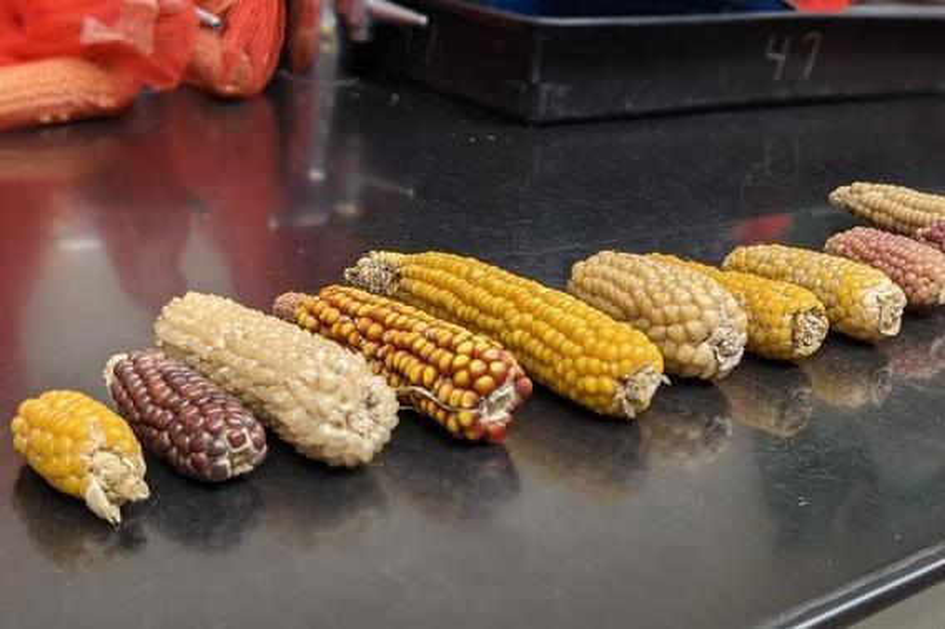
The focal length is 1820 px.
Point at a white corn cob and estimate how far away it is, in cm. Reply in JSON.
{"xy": [285, 376], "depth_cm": 69.1}
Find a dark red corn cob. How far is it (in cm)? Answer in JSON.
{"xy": [185, 416], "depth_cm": 67.3}
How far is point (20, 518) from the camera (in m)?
0.649
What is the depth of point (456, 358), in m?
0.716
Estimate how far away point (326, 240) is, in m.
0.969
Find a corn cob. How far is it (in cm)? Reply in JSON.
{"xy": [524, 325], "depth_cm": 76.4}
